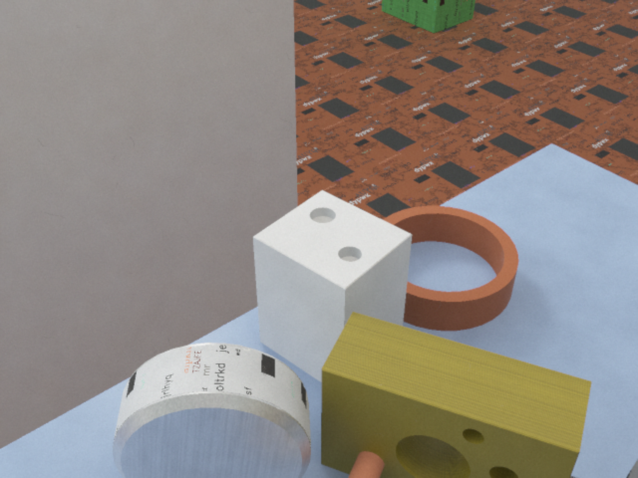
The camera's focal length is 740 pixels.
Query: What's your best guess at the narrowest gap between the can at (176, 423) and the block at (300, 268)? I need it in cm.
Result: 4.1
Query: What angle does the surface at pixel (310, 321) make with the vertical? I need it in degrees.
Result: 0
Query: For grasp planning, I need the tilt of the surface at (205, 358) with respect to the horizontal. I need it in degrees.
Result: 0
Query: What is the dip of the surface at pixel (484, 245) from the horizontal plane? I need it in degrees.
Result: 90
